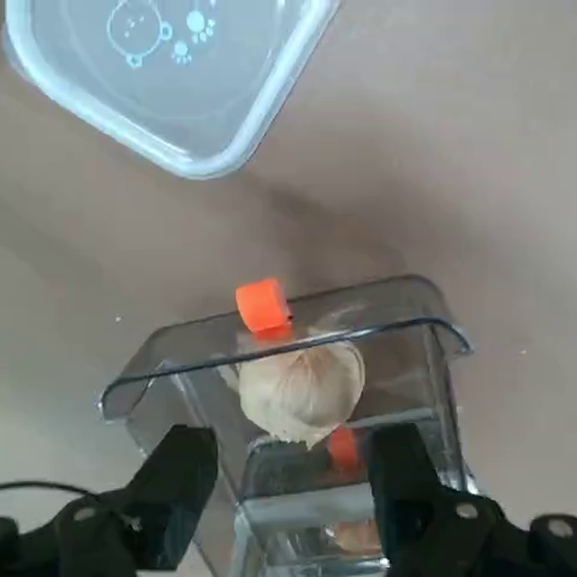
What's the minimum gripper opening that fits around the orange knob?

Approx. 1.7 cm

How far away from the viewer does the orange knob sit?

Approx. 16.3 cm

